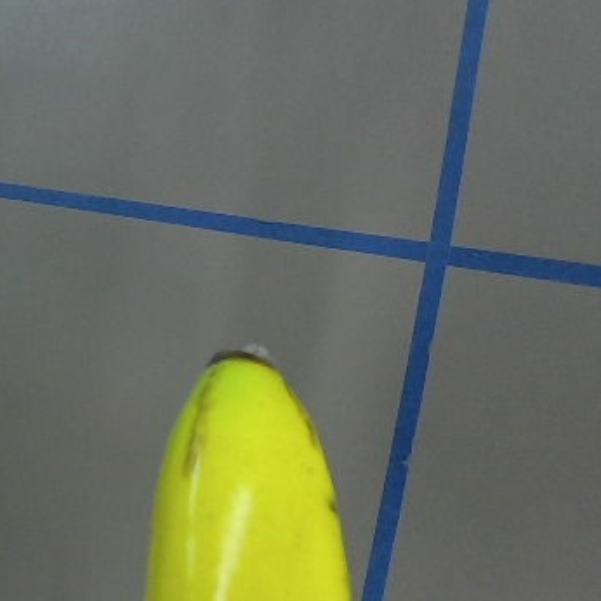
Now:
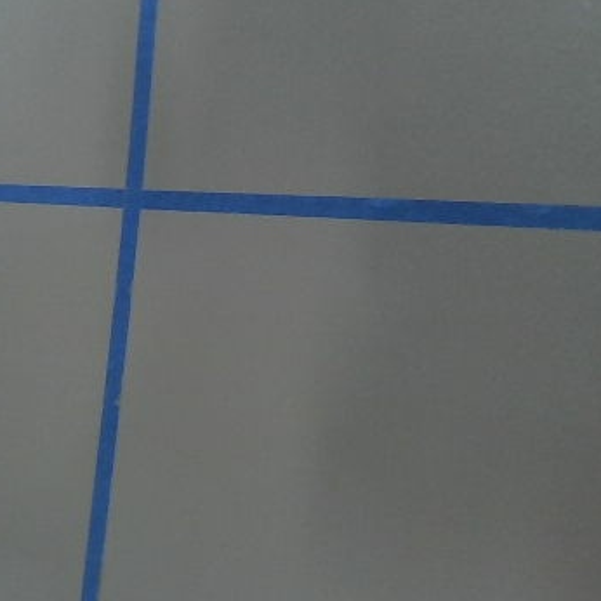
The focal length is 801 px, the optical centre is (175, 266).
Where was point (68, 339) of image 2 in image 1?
[351, 386]
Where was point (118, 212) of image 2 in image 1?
[420, 262]
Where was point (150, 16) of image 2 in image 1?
[471, 63]
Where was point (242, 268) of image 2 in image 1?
[564, 335]
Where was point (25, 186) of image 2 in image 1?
[312, 225]
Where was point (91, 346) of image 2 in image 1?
[377, 396]
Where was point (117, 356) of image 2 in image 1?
[407, 411]
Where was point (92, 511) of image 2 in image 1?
[368, 566]
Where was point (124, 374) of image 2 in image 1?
[415, 430]
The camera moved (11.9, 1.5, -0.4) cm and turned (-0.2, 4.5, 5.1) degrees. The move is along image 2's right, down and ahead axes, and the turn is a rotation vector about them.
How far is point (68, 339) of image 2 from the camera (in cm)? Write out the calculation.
Match in image 1: (351, 386)
Lens distortion: small
With the camera's turn undone = (351, 386) rotated by (0.2, -4.5, -5.1) degrees = (296, 368)
Shift in x = 296 - 68 = 228 px
Pixels from centre = 296 - 175 = 121 px
Depth = (focal length * move right - pixels from centre * move ahead) / shift = (801 * 11.9 - 121 * (-0.4)) / 228 = (9531.9 - (-48.4)) / 228 = 9580.3 / 228 = 42.0 cm
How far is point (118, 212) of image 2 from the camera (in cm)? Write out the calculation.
Match in image 1: (420, 262)
Lens distortion: small
With the camera's turn undone = (420, 262) rotated by (0.2, -4.5, -5.1) degrees = (351, 241)
Shift in x = 351 - 118 = 233 px
Pixels from centre = 351 - 175 = 176 px
Depth = (focal length * move right - pixels from centre * move ahead) / shift = (801 * 11.9 - 176 * (-0.4)) / 233 = (9531.9 - (-70.4)) / 233 = 9602.3 / 233 = 41.2 cm
